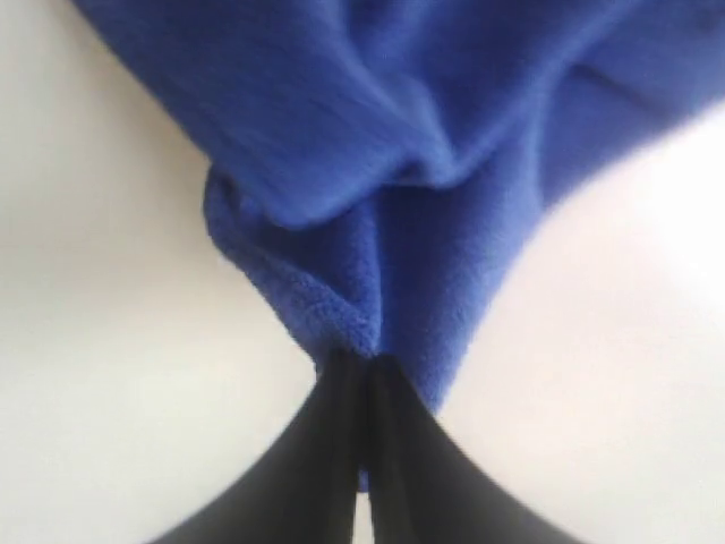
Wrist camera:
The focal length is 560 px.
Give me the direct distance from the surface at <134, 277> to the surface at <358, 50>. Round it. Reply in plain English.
A straight line from the surface at <134, 277> to the surface at <358, 50> would be 9 centimetres long.
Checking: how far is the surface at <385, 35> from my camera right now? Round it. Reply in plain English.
Relative to the camera, the surface at <385, 35> sits at a depth of 15 centimetres.
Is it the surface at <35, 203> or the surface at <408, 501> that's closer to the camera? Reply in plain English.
From the camera's viewpoint, the closer of the surface at <35, 203> and the surface at <408, 501> is the surface at <408, 501>.
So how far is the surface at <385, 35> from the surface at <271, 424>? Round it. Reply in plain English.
The straight-line distance between the surface at <385, 35> and the surface at <271, 424> is 13 centimetres.
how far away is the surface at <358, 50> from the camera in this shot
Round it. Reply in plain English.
The distance from the camera to the surface at <358, 50> is 14 centimetres.
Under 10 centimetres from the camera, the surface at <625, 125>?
no
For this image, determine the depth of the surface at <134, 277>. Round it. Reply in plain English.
Measured from the camera, the surface at <134, 277> is 17 centimetres away.
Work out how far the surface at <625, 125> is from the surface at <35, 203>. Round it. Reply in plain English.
The surface at <625, 125> and the surface at <35, 203> are 17 centimetres apart.
